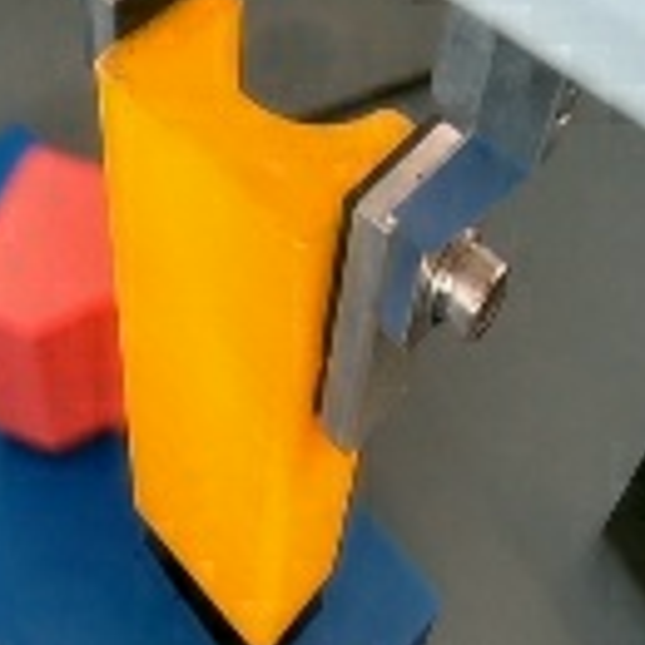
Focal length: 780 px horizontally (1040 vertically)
What's the length of the vector from the point at (473,364) to the point at (597,275) in mm? Roughly is fine. Say it as you would aloud.
seventy-eight millimetres
What's the length of the vector from the point at (627,483) to the point at (424,161) in mm? Roughly is fine. Say it as you would aloud.
two hundred forty-six millimetres
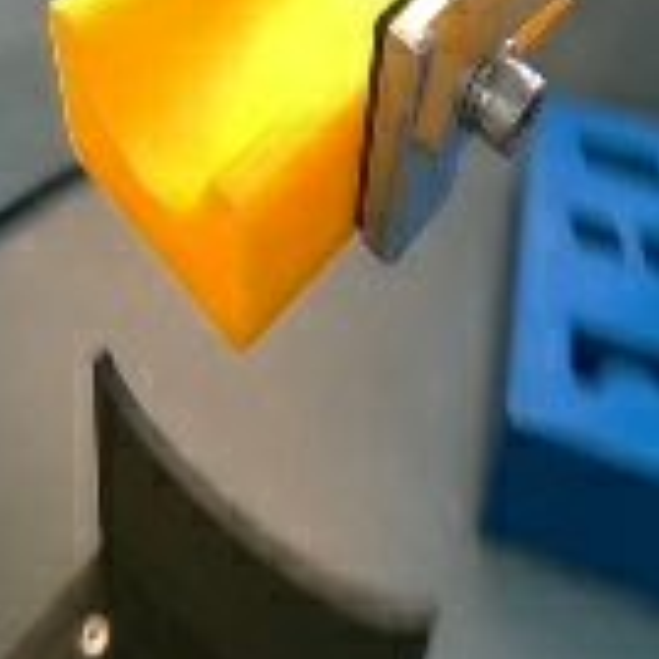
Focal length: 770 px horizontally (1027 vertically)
What's the length of the vector from the point at (523,425) to the point at (533,464) in mm? Roughly is fine. Say it as you would aloud.
fourteen millimetres
What's the length of the vector from the point at (263,651) to the point at (61,243) in mm? Roughly is fine. Say it as you would aloud.
two hundred twenty-five millimetres
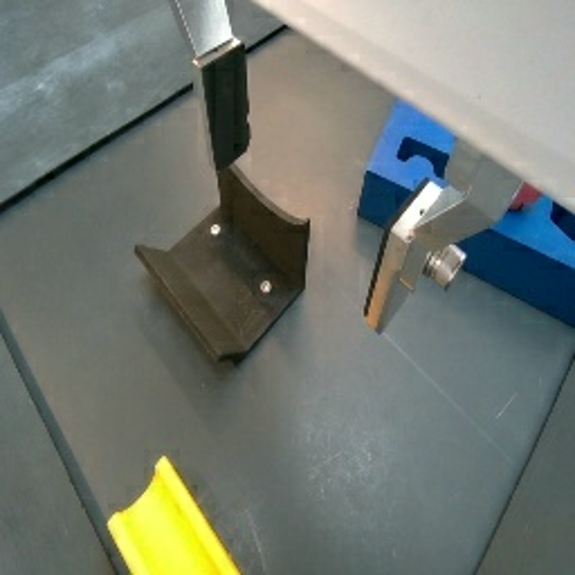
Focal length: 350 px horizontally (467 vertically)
What's the length of the vector from the point at (436,463) to the point at (302,329) in mm? Roughly is fine. Say it as you would aloud.
one hundred thirty-eight millimetres
What's the length of the vector from the point at (569,369) to the point at (52,326) in mm? Roughly is fine. Say it as you would aloud.
four hundred seventy millimetres
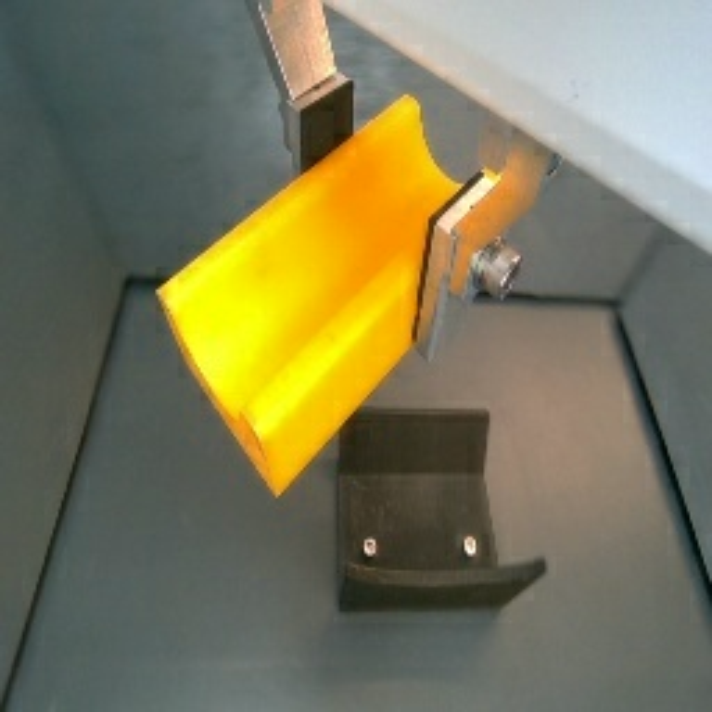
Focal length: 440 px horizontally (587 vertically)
What's the length of the vector from the point at (571,268) to the point at (607,221) in mm? Roughly is fine. Say it as you would aloud.
fifty millimetres
What's the length of the vector from the point at (440,418) to the point at (351,549) in mm? Roughly is fine. Say it as you would aloud.
one hundred one millimetres
